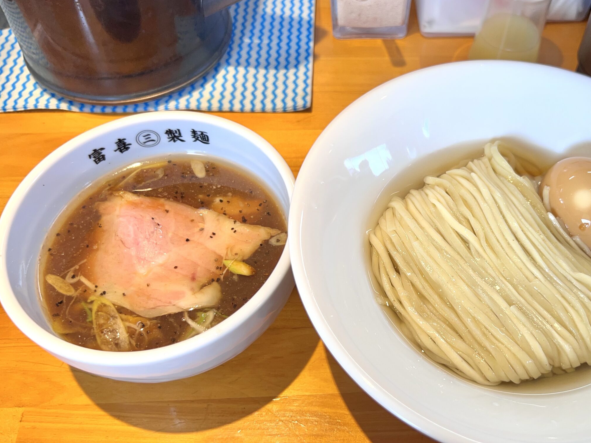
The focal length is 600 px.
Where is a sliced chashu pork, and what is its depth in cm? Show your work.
Pixel: (164, 253)
Opposite edges: (87, 259), (279, 232)
Apparent span = sqrt((279 - 87)^2 + (259 - 232)^2) = 194 px
Physical span: about 9.1 cm
Depth = focal length * physical span / apparent span = 600 * 9.1 / 194 = 28.1 cm
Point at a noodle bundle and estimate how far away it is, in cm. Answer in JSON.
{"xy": [498, 277], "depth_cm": 27.8}
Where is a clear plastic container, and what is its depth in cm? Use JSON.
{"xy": [510, 26], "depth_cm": 35.0}
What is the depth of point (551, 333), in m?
0.263
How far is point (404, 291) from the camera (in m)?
0.274
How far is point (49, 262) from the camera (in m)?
0.276
